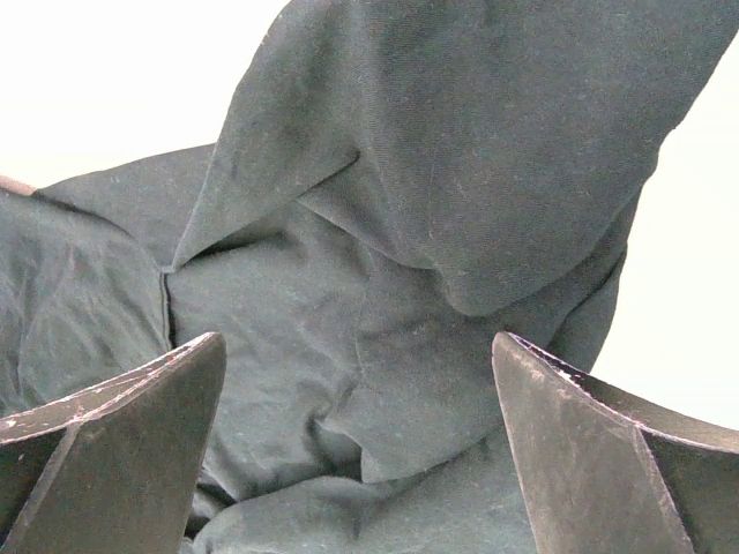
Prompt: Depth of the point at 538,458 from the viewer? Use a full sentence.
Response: The estimated depth of the point at 538,458 from the camera is 11.1 centimetres.

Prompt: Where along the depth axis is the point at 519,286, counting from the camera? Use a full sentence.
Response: The camera sees the point at 519,286 at a depth of 15.7 centimetres.

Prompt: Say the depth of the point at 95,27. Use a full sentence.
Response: The distance from the camera to the point at 95,27 is 23.2 centimetres.

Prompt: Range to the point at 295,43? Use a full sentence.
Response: By my estimate, the point at 295,43 is 16.0 centimetres from the camera.

